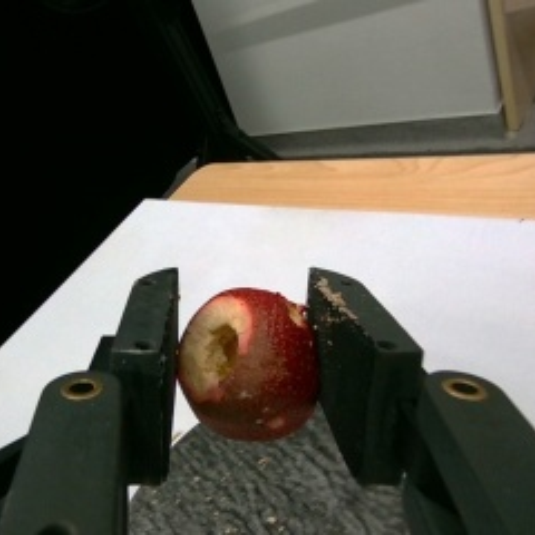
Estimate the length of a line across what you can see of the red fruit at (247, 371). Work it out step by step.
Actual size ≈ 2.7 cm
Endpoints: (247, 288), (247, 440)
Size in the image = 440 - 288 = 152 px
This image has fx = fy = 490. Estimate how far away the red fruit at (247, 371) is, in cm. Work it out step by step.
Distance = focal length · actual size / size in the image = 490 · 2.7 / 152 = 8.7 cm
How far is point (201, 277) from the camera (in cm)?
42.0
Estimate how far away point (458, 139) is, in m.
1.337
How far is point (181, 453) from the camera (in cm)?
26.7
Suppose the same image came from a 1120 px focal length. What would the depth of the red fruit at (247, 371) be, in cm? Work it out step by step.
Distance = focal length · actual size / size in the image = 1120 · 2.7 / 152 = 19.9 cm
